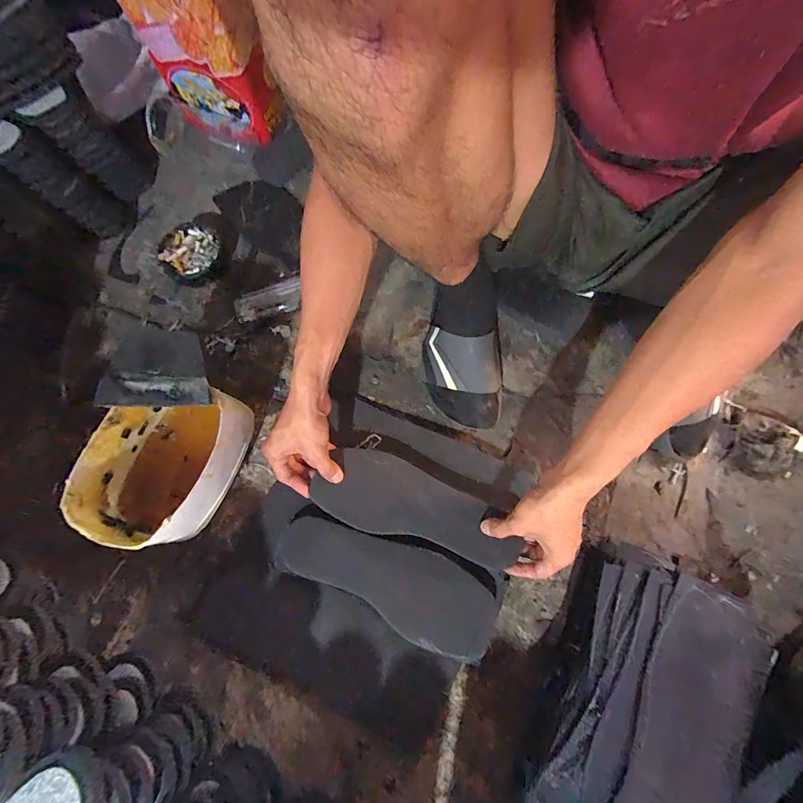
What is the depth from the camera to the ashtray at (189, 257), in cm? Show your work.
Edges: (157, 254), (221, 253)
True size across the line of sight ≈ 10.3 cm
Size in pixels = √((221 − 157)² + (254 − 253)²) = 64 px
Focal length ≈ 390 px
Distance from the camera = focal length × true size / size in pixels = 390 × 10.3 / 64 = 62.8 cm
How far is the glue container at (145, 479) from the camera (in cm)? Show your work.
Edges: (70, 470), (240, 468)
True size across the line of sight ≈ 20.8 cm
Size in pixels = √((240 − 70)² + (470 − 468)²) = 170 px
Distance from the camera = focal length × true size / size in pixels = 390 × 20.8 / 170 = 47.7 cm
